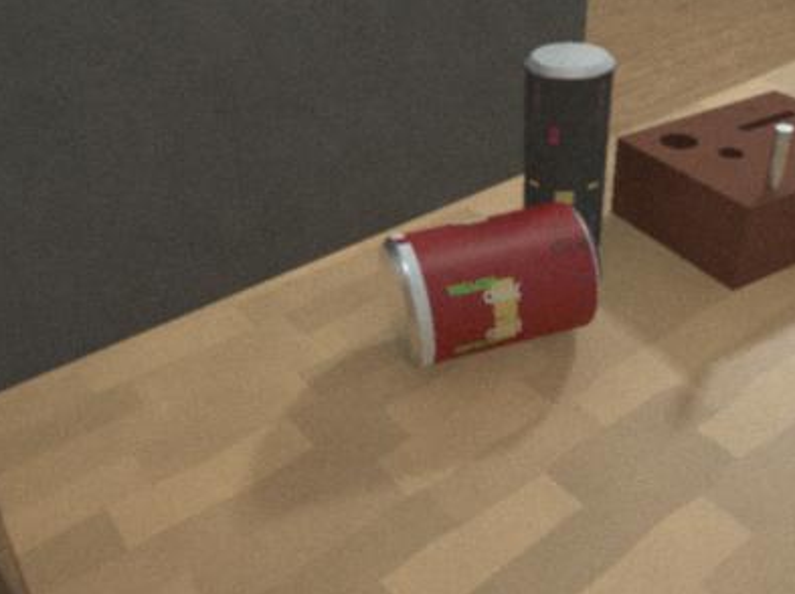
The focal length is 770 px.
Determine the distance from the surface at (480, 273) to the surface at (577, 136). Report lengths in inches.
4.7

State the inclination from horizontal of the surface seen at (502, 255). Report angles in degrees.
34

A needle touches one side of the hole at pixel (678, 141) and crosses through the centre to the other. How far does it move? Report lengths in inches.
1.0

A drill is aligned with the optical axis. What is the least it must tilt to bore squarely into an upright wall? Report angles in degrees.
36

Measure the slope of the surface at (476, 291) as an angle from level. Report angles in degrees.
58

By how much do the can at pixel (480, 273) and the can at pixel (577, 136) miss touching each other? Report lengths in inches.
0.8

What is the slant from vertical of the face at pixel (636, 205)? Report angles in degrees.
0

